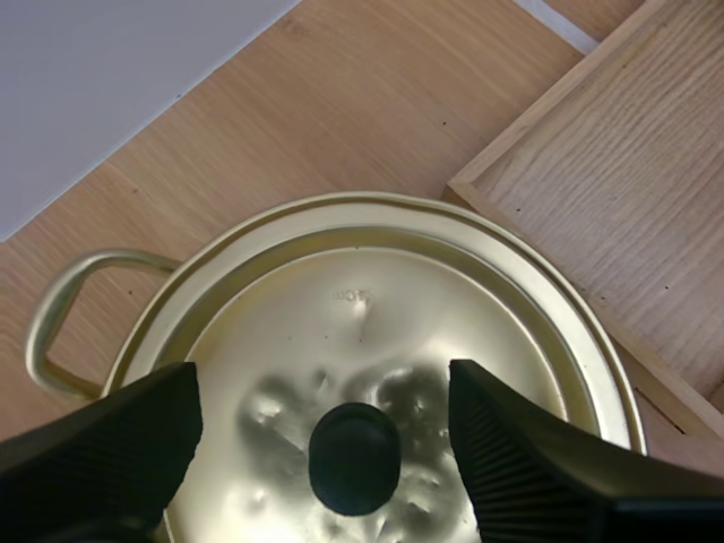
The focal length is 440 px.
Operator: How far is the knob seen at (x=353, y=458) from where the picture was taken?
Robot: 10.9 cm.
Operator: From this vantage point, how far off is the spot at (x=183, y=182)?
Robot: 23.7 cm.
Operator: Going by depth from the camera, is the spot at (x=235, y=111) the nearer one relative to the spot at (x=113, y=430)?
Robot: Nope.
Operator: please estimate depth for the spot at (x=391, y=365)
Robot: 14.1 cm.
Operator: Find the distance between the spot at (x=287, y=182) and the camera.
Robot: 23.5 cm.
